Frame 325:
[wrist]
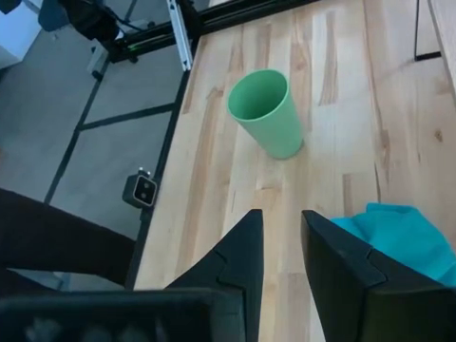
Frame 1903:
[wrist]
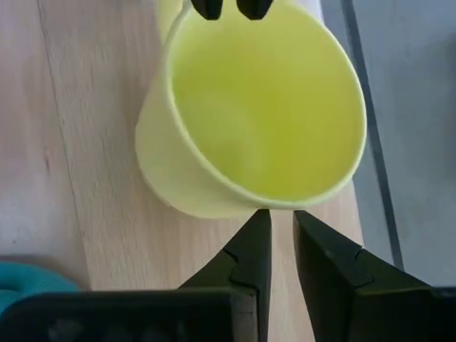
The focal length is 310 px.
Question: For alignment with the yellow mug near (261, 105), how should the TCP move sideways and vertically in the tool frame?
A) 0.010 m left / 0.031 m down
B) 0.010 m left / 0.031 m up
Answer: B

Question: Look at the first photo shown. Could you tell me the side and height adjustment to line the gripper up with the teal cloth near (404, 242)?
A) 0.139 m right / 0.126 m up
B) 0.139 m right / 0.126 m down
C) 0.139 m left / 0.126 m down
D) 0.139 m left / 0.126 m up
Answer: B

